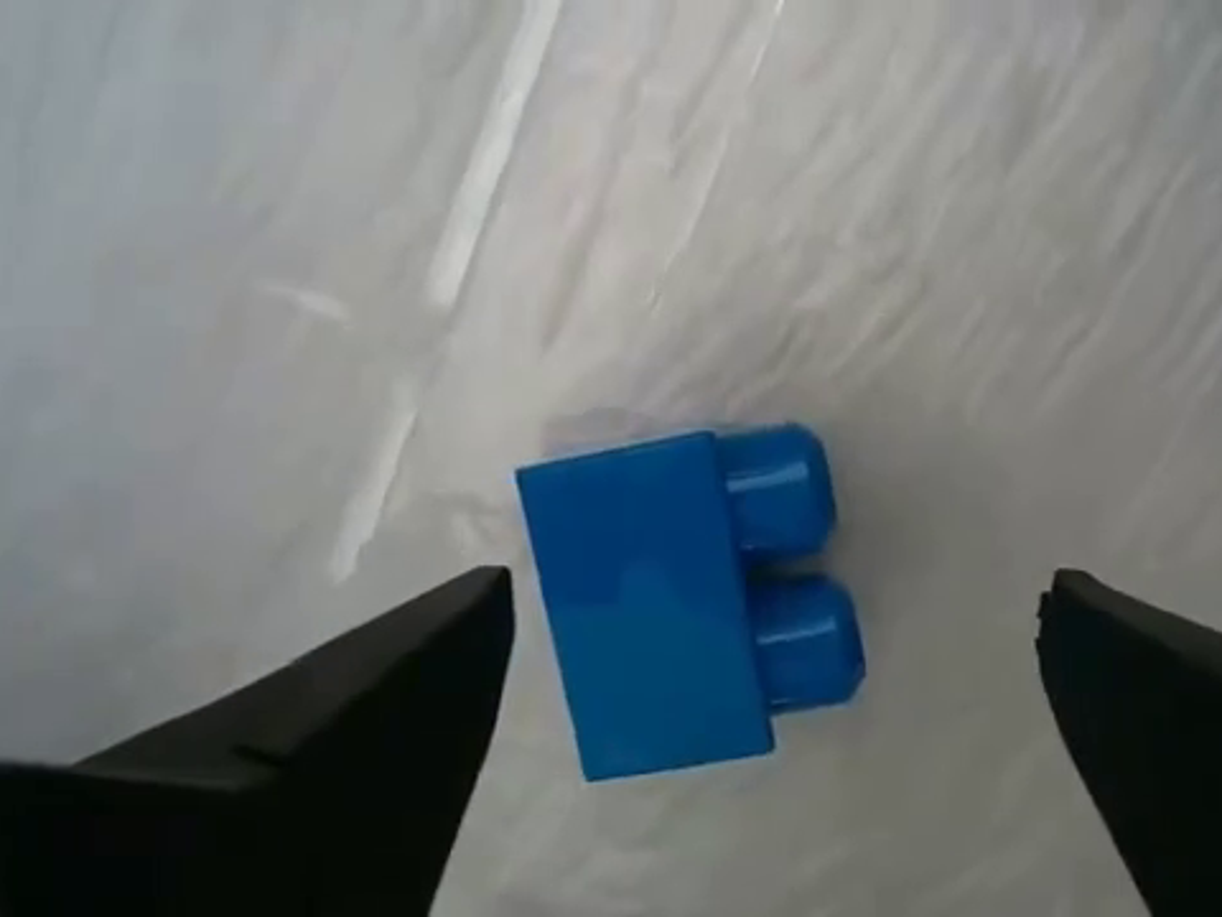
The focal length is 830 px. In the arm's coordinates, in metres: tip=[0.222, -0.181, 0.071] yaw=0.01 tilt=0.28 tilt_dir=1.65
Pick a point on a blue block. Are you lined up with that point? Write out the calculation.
Blue block: at (706, 640)
Spot straight below the gripper: (732, 553)
Gap right in the image ≈ -0.005 m
Gap up in the image ≈ -0.017 m
Image right, in the arm's axes = (cos(yaw), sin(yaw)) = (cos(0.01), sin(0.01)) = (1.000, 0.010)
Image up, in the arm's axes = (-sin(yaw), cos(yaw)) = (-0.010, 1.000)
Move = gap right × image right + gap up × image up = -0.005 × (1.000, 0.010) + (-0.017) × (-0.010, 1.000) = (-0.005, -0.017) m
New position = tip + move = (0.222, -0.181) + (-0.005, -0.017) = (0.217, -0.198) m
Distance to move = √((-0.005)² + (-0.017)²) = 0.018 m
Lined up (within 0.02 m)? 0.018 < 0.02, so yes
